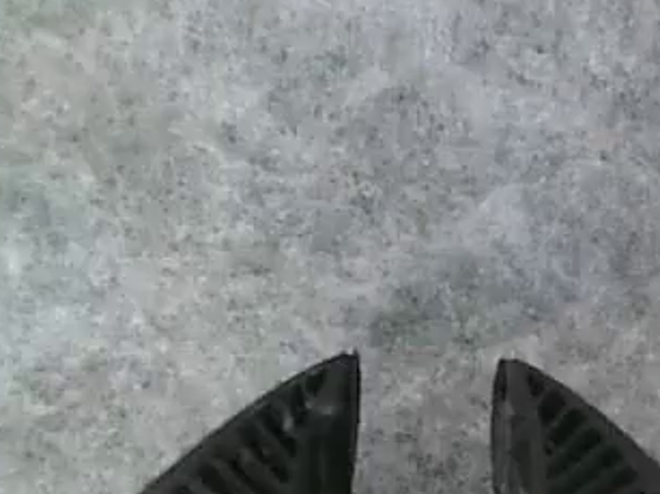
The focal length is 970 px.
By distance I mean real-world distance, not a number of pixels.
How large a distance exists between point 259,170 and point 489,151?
0.109ft

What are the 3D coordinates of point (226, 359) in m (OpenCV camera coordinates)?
(-0.014, 0.016, 0.140)

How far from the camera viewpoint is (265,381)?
0.139 metres

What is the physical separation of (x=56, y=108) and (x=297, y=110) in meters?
0.033

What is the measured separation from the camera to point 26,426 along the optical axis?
140 millimetres

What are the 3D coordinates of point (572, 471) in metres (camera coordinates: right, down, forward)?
(0.027, 0.025, 0.105)

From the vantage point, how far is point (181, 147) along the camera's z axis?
0.467ft

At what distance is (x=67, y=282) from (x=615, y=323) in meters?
0.078

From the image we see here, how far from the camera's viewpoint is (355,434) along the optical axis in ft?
0.401

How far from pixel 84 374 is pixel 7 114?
38 millimetres

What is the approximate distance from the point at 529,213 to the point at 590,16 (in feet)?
0.103

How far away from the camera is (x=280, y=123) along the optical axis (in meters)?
0.142

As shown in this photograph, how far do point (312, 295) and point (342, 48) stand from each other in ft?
0.119

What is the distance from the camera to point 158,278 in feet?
0.463

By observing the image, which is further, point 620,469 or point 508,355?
point 508,355

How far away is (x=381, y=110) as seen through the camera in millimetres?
141

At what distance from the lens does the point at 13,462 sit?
0.458 feet

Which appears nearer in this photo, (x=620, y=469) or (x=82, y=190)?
(x=620, y=469)

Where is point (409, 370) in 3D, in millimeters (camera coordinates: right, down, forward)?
(11, 18, 139)

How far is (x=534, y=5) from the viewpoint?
0.464 ft

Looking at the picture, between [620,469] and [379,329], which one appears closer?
[620,469]
